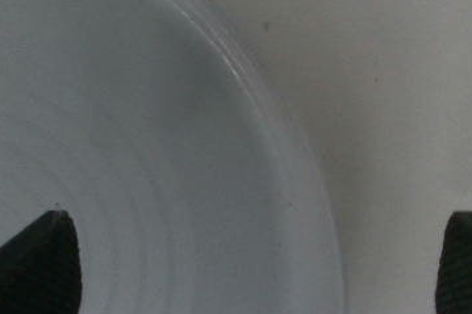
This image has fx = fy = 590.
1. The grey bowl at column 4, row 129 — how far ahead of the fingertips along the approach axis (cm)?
3.9 centimeters.
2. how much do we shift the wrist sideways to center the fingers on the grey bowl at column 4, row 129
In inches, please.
Left by 2.5 inches.
